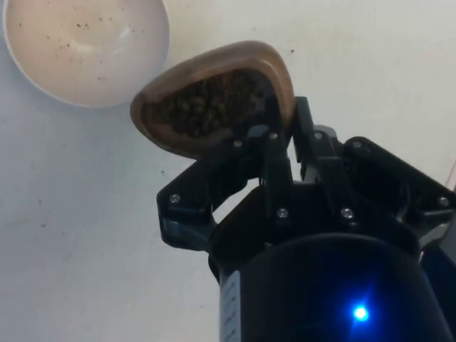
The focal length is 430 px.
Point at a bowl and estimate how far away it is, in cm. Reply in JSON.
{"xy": [85, 49], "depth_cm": 37.6}
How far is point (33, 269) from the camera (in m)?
0.50
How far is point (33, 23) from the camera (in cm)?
34.5
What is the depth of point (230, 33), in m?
0.41
